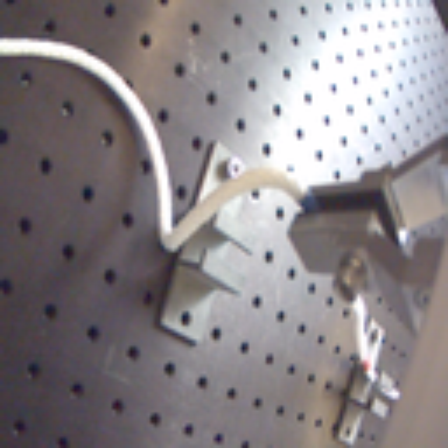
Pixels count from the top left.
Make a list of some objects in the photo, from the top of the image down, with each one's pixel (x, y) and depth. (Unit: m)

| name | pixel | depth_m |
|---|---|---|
| white cable | [169, 236] | 0.188 |
| gray metal bracket | [204, 271] | 0.185 |

